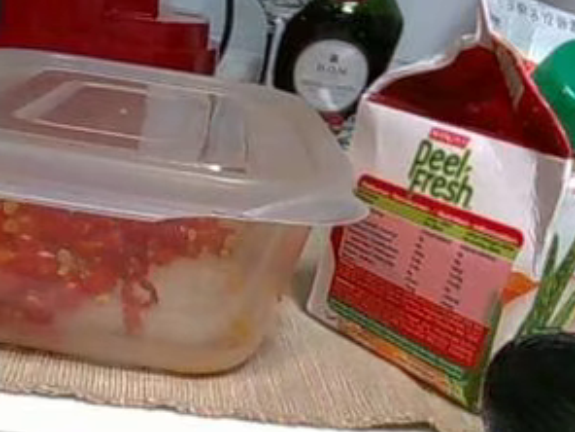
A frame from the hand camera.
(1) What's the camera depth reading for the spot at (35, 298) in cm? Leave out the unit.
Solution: 19.2
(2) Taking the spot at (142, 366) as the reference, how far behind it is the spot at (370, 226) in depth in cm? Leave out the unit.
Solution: 3.5
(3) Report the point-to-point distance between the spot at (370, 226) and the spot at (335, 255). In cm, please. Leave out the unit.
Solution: 1.5
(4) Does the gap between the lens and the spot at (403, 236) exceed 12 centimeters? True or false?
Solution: true
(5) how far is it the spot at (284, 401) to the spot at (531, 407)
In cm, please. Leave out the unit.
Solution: 11.9
